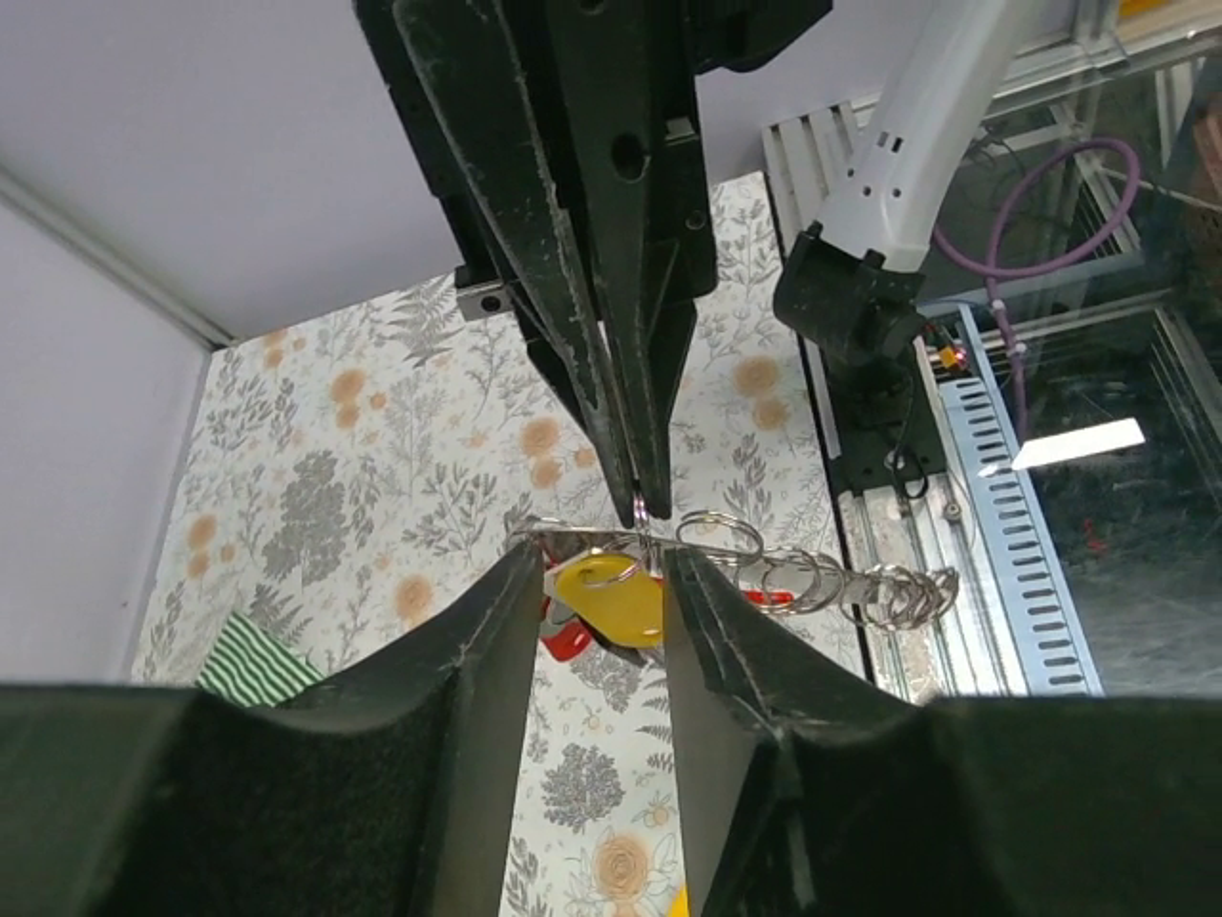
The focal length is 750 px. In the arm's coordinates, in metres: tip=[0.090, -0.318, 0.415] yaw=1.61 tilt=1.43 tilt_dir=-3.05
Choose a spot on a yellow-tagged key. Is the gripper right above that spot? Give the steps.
Yellow-tagged key: pixel (625, 610)
Where the gripper would land: (824, 799)
Offset right in the picture: about -0.009 m
Offset up in the picture: about 0.005 m
Picture right, in the arm's axes = (cos(yaw), sin(yaw)) = (cos(1.61), sin(1.61)) = (-0.039, 0.999)
Picture up, in the arm's axes = (-sin(yaw), cos(yaw)) = (-0.999, -0.039)
Move = offset right * picture right + offset up * picture up = -0.009 * (-0.039, 0.999) + 0.005 * (-0.999, -0.039) = (-0.005, -0.009) m
Goal = tip + move = (0.090, -0.318) + (-0.005, -0.009) = (0.085, -0.327) m
Distance to move = sqrt((-0.005)^2 + (-0.009)^2) = 0.010 m
Lined up (within 0.02 m)? 0.010 < 0.02, so yes
